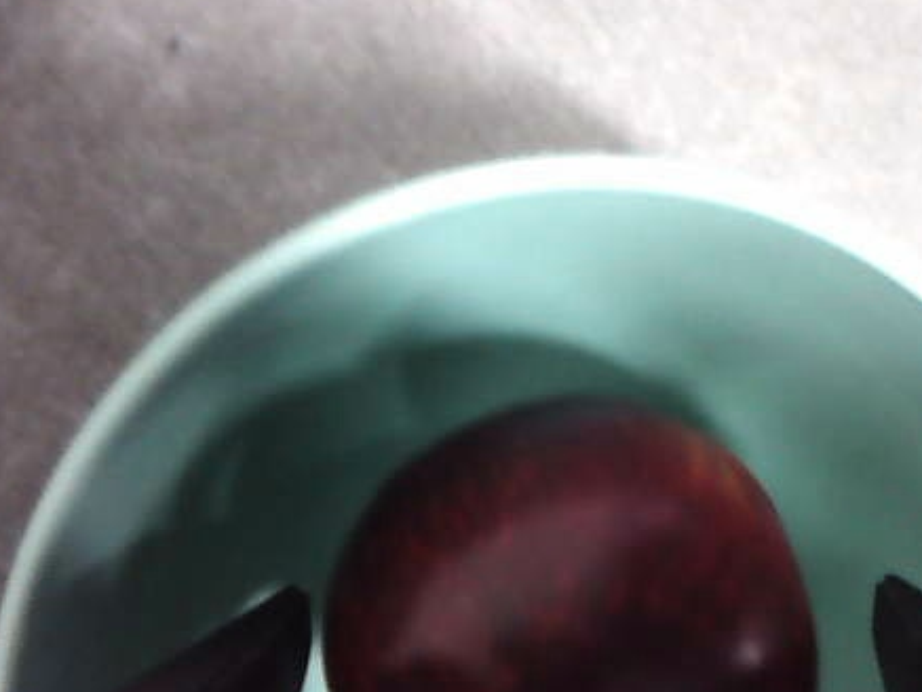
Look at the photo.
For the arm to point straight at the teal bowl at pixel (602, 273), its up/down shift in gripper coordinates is 4.0 cm up.
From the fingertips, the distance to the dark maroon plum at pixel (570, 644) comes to 2.4 cm.
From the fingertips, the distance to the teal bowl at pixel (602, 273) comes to 4.3 cm.
